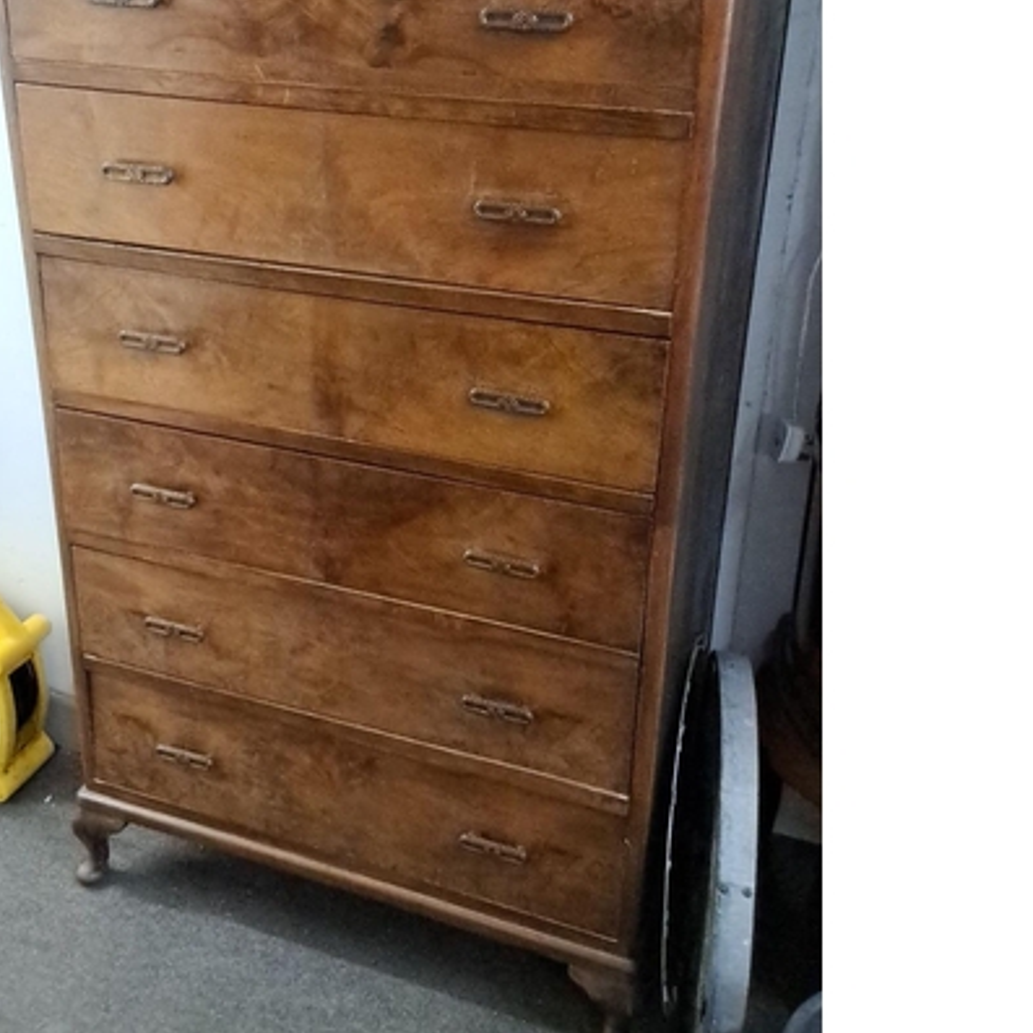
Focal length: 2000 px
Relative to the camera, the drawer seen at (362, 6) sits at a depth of 200.8 centimetres.
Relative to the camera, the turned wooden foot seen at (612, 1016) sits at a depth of 237.7 centimetres.
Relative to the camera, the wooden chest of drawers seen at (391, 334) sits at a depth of 213.0 centimetres.
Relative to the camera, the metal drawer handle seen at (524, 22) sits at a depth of 193.8 centimetres.
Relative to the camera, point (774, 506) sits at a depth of 261.4 centimetres.
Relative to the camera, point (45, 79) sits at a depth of 219.9 centimetres.
